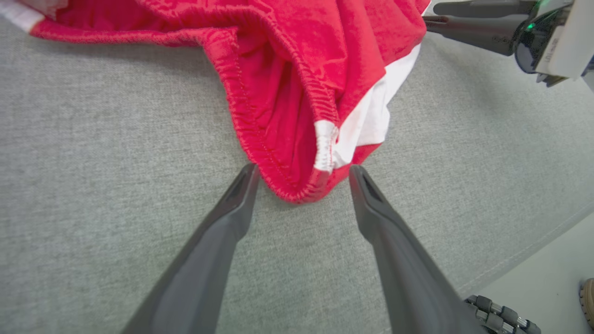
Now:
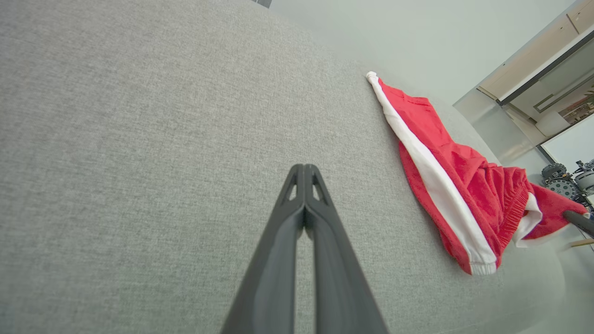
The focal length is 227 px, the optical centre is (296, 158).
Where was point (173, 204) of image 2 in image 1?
[103, 231]
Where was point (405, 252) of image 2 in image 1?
[450, 188]
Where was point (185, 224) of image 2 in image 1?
[131, 254]
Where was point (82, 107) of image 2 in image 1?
out of view
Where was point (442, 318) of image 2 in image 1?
[502, 251]
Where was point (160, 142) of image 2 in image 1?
[55, 146]
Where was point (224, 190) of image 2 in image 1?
[173, 187]
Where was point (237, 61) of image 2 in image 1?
out of view
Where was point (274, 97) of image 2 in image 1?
hidden
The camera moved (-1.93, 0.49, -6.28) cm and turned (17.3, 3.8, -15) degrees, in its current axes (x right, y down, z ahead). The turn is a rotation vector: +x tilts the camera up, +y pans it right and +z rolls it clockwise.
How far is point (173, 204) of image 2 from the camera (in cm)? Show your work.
Same point in image 1: (103, 231)
Lens distortion: too large to triangulate
Estimated depth ~ 13.9 cm
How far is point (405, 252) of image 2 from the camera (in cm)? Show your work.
Same point in image 1: (450, 188)
Lens distortion: small
With the camera's turn undone = (450, 188) rotated by (-17.3, -3.8, 15) degrees = (422, 301)
Disparity in y = 301 - 252 = 49 px
Pixels from centre = 301 - 158 = 143 px
Depth = (focal length * move down - pixels from centre * move ahead) / disparity = (227 * 0.49 - 143 * (-6.28)) / 49 = (111.23 - (-898.04)) / 49 = 1009.27 / 49 = 20.6 cm
